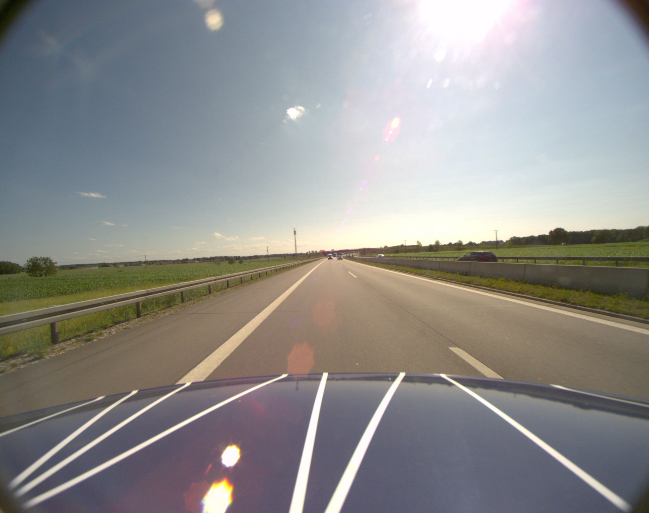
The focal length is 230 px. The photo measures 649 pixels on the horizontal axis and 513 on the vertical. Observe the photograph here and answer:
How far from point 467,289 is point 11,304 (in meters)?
42.7

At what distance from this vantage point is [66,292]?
113 ft

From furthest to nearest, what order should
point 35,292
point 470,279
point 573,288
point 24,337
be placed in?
point 35,292 > point 470,279 > point 573,288 > point 24,337

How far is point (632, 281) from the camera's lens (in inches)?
234

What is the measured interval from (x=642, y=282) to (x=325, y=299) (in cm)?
856

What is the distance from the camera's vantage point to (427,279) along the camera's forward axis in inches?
558

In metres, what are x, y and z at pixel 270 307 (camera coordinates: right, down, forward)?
(-1.86, 1.62, 7.61)

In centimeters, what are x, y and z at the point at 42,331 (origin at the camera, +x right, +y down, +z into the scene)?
(-510, 130, 410)

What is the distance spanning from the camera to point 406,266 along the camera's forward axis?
2282cm

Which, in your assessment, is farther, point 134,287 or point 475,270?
point 134,287

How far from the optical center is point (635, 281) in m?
5.89

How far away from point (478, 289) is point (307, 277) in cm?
1139

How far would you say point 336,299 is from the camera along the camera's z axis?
8610 millimetres

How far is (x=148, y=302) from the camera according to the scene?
656 cm

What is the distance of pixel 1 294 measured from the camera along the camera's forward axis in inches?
1331

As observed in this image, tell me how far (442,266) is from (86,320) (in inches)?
678

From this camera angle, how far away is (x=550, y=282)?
810 cm

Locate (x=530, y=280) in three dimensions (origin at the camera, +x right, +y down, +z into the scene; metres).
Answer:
(8.00, 0.84, 8.92)

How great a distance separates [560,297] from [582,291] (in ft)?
2.04

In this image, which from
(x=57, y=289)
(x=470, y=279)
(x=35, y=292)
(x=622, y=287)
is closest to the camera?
(x=622, y=287)

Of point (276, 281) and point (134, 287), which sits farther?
point (134, 287)

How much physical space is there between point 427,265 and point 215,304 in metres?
15.8
